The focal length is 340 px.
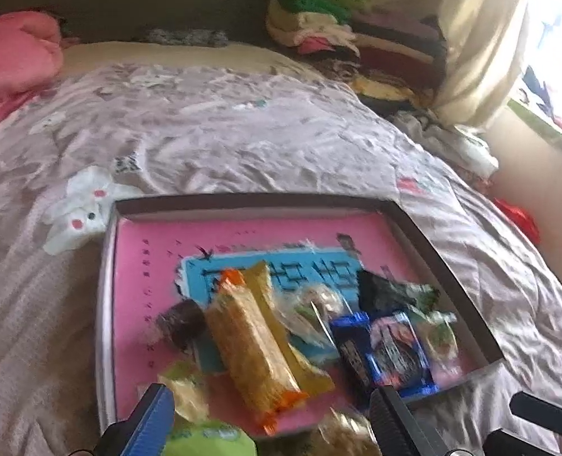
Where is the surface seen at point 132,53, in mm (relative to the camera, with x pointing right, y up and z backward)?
(-595, 759, -1214)

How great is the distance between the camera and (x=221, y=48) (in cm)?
146.7

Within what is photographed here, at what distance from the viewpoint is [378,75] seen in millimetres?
1650

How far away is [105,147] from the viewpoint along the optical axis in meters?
0.424

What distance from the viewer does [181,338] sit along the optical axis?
209mm

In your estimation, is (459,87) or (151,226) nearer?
(151,226)

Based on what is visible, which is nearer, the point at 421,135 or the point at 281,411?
the point at 281,411

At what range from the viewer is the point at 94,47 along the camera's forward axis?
4.320 feet

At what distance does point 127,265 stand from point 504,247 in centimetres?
50.4

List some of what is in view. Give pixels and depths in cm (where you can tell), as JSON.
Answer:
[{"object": "green packet", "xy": [209, 447], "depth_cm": 13.2}, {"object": "clear crinkly packet", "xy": [332, 447]}]

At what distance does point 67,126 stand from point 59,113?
0.090 meters

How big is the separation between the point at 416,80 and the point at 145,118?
1.646 m

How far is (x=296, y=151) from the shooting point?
1.781ft

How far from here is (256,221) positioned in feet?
1.137

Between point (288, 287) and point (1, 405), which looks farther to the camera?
point (288, 287)

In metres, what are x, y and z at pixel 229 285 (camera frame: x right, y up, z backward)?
(-0.033, -0.037, -0.220)

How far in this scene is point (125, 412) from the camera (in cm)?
17.2

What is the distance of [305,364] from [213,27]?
190.7 centimetres
